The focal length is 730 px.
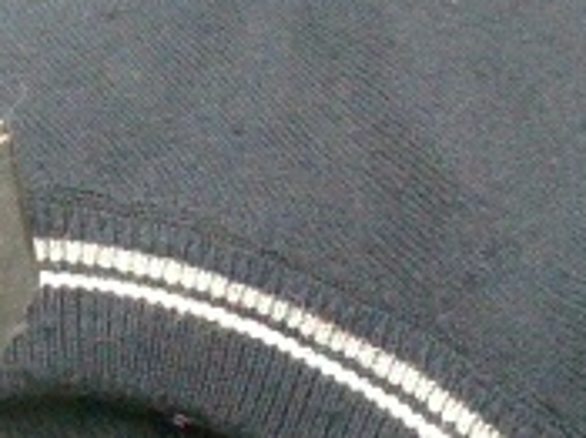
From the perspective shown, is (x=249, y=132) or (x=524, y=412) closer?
(x=524, y=412)

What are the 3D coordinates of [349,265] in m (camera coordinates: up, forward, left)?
(-0.008, 0.127, -0.010)

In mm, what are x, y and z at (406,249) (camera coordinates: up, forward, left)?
(-5, 131, -21)

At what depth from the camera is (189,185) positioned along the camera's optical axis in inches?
5.41

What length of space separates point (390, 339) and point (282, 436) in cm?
2.2

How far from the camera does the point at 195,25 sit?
167 millimetres

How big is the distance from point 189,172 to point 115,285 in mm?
33

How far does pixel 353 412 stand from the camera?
10.5 centimetres

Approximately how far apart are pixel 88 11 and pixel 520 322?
11.4cm

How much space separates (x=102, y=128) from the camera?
5.75 inches

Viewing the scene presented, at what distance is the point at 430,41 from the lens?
166 millimetres

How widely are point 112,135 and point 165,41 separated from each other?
3.1 cm

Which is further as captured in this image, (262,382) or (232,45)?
(232,45)

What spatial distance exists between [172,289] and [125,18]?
7.8 cm

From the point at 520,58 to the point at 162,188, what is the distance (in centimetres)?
8.7

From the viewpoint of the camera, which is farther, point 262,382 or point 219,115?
point 219,115

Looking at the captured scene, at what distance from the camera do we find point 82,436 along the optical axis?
112 mm

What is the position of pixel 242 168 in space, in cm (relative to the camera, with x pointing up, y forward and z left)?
(1.0, 14.1, 0.9)

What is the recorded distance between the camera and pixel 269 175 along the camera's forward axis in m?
0.14

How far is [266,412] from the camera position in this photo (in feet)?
0.35

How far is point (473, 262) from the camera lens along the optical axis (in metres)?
0.13
